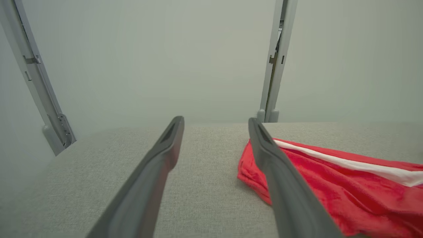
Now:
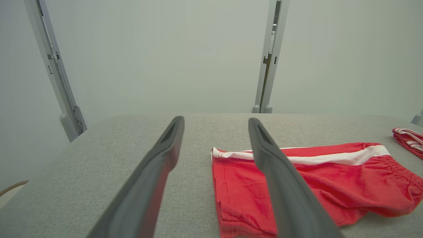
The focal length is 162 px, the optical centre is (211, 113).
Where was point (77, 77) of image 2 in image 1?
[62, 83]
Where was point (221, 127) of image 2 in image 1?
[227, 147]
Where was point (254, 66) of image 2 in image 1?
[259, 66]
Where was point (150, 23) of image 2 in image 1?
[140, 20]
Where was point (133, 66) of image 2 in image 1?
[123, 70]
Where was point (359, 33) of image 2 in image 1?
[375, 29]
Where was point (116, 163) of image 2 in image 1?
[89, 208]
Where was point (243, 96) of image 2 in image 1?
[246, 100]
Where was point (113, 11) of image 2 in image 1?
[98, 7]
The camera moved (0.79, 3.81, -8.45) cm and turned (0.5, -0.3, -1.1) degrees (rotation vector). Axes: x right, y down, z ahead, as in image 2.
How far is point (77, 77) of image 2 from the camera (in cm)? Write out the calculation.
Match in image 1: (62, 83)
Lens distortion: too large to triangulate
Depth by eye ≈ 78.2 cm
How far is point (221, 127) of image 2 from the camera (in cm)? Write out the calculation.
Match in image 1: (227, 147)
Lens distortion: small
Without the rotation = (227, 147) rotated by (-0.5, 0.3, 1.1) degrees = (227, 149)
Shift in y = 149 - 127 = 22 px
Pixels from centre = 149 - 113 = 36 px
Depth = (focal length * move down - pixels from centre * move ahead) / shift = (162 * 3.81 - 36 * (-8.45)) / 22 = (617.22 - (-304.2)) / 22 = 921.42 / 22 = 41.9 cm
